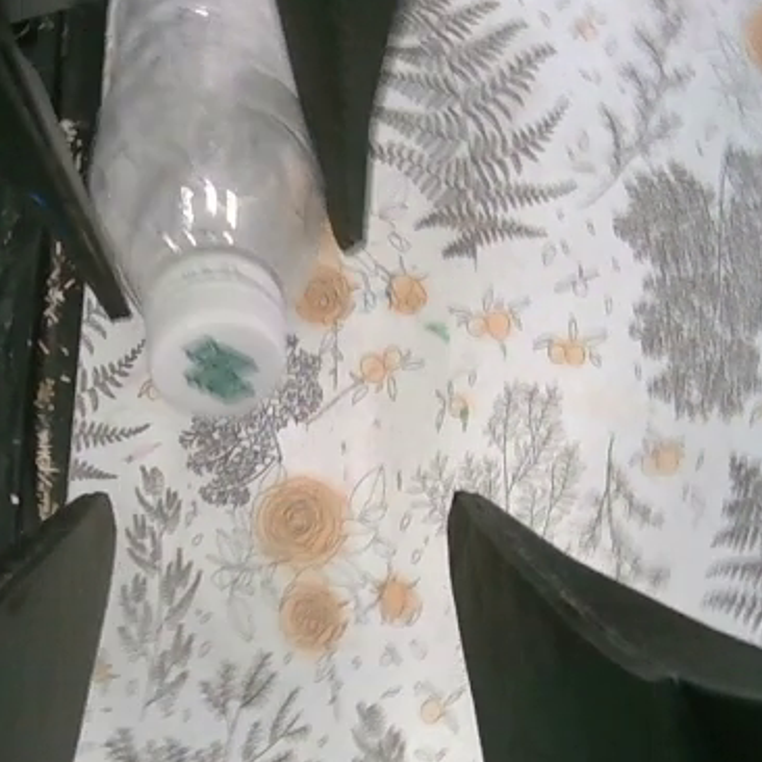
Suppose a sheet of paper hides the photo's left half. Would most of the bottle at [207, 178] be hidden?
yes
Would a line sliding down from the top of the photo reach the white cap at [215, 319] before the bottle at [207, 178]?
no
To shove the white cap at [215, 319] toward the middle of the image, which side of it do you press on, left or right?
left
